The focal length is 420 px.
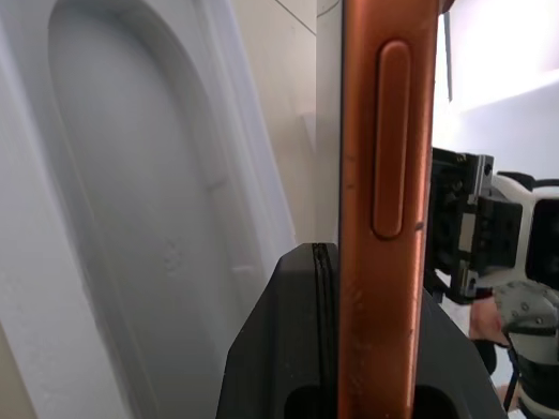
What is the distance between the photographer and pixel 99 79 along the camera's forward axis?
0.119 meters

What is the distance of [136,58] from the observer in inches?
5.47

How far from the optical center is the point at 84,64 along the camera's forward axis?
114 millimetres

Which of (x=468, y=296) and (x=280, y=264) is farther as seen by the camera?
(x=468, y=296)

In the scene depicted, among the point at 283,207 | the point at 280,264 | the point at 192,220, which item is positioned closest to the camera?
the point at 280,264

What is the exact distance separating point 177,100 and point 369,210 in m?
0.119

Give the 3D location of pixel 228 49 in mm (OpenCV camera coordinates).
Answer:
(-23, -73, 196)

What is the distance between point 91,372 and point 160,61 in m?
0.106

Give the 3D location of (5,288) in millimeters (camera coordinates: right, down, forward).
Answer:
(-52, 15, 80)

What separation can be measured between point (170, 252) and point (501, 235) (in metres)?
0.164

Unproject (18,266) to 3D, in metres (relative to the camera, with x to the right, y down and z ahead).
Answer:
(-0.050, 0.011, 0.082)

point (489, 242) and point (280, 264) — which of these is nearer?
point (280, 264)

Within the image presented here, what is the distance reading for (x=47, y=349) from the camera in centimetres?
8.3

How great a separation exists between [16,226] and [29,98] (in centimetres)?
2.7

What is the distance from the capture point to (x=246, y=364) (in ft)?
0.203

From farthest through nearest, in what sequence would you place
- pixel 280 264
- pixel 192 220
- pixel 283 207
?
1. pixel 283 207
2. pixel 192 220
3. pixel 280 264

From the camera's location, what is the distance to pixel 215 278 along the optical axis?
5.99 inches

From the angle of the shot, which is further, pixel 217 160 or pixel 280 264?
pixel 217 160

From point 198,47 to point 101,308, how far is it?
0.121 m

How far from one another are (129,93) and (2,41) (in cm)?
4.7

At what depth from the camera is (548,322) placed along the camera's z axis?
261 millimetres

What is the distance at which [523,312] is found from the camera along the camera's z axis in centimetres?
27.0

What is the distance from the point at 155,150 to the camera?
5.44 inches
